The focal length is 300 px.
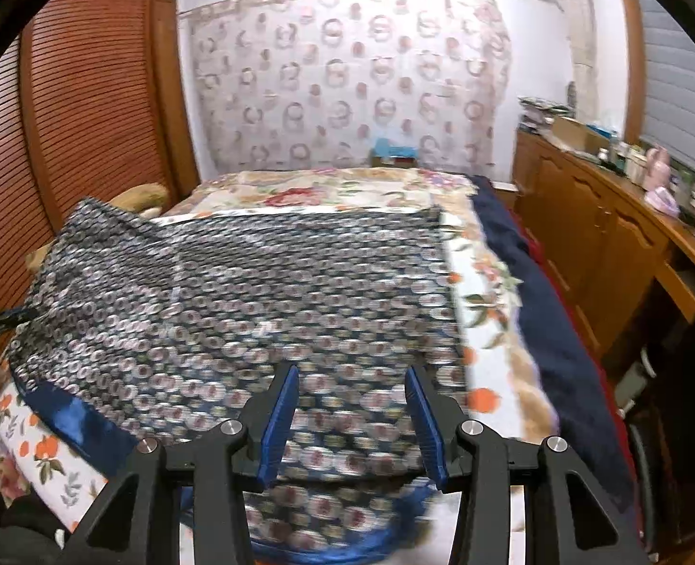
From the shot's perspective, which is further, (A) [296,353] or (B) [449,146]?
(B) [449,146]

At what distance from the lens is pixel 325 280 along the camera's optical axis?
277mm

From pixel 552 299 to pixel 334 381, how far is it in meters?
0.67

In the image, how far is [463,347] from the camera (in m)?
0.20

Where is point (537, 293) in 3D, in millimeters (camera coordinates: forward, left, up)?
(636, -474, -24)

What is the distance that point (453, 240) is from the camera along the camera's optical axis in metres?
0.32

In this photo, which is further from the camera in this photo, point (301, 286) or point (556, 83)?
point (556, 83)

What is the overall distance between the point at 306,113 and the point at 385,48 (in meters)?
0.70

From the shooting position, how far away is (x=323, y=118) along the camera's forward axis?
5.946 feet

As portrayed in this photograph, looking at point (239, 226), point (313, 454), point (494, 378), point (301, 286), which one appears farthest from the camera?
point (239, 226)

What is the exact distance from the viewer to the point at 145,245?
0.35 m

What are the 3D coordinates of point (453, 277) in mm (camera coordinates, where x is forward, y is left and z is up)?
(270, -100, 6)

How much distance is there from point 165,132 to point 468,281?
1.47 m

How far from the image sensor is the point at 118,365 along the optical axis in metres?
0.20

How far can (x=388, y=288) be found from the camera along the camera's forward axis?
0.26 m

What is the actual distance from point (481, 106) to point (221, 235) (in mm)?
1937

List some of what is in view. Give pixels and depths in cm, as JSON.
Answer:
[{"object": "orange-print sheet", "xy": [488, 333], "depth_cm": 21.6}]

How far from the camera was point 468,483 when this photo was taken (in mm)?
59
